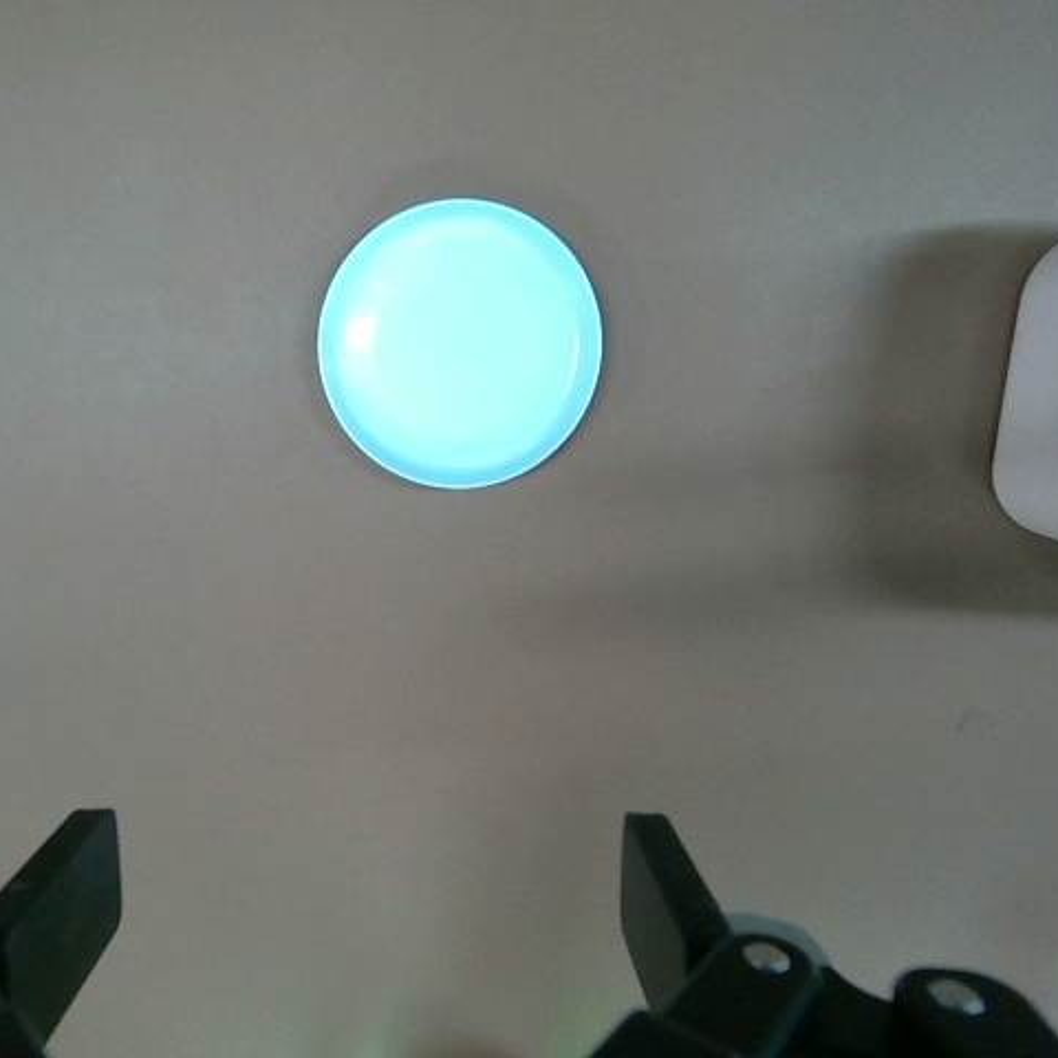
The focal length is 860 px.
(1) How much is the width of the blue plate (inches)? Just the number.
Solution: 7.4
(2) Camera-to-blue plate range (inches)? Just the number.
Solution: 22.6
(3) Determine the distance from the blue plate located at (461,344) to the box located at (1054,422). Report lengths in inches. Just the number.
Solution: 14.0
